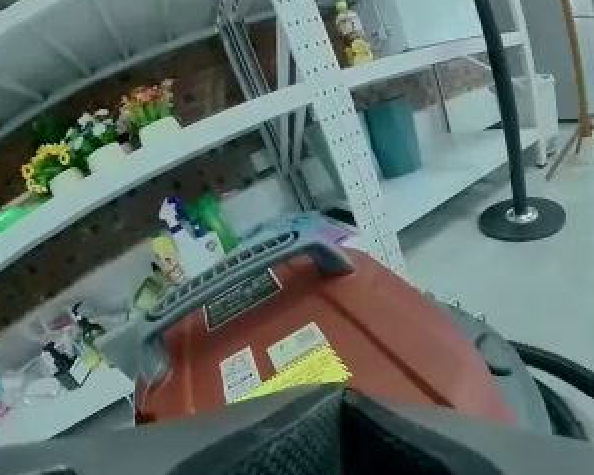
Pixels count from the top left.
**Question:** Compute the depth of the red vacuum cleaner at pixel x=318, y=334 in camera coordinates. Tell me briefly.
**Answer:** Around 6 inches.

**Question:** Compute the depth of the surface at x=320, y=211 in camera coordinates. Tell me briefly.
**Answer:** Around 54 inches.

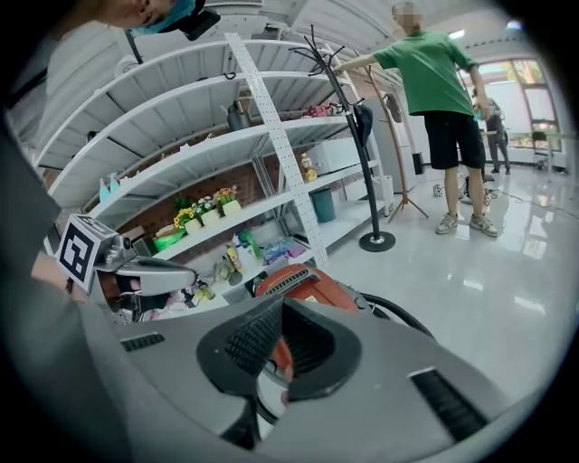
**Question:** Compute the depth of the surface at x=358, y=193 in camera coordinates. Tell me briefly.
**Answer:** Around 73 inches.

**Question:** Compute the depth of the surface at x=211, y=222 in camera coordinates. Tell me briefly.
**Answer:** Around 33 inches.

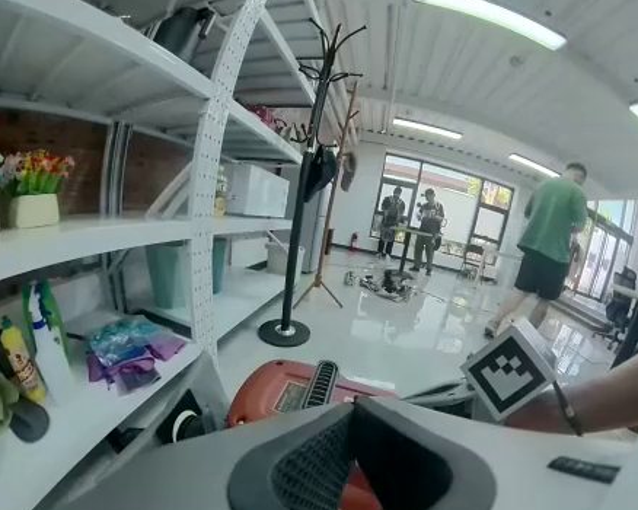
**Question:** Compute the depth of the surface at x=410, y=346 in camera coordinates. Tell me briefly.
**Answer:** Around 48 inches.

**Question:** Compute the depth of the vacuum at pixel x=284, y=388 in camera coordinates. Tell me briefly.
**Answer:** Around 11 inches.

